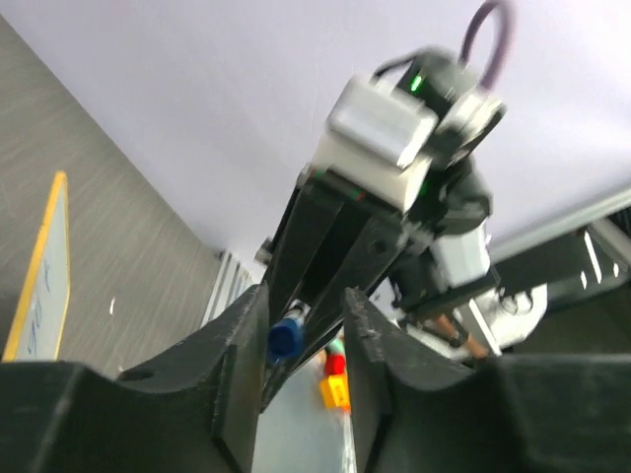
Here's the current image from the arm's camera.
1. Along the viewing direction, how far away is point 220,107? In m, please.
Its depth is about 0.753 m.
2. Let me know the depth of point 168,122. In m, please.
I'd say 0.766 m.
3. Please tell me the depth of point 514,83 as seen from the camera. In m, please.
Roughly 0.732 m from the viewpoint.
4. How far away from the viewer does point 460,39 sit? In m, please.
Its depth is about 0.700 m.
5. how far past point 34,27 is point 595,338, depth-wise
In m, please.
About 3.824 m further away.
6. What depth does the camera see point 27,162 at? In m, please.
I'd say 0.570 m.
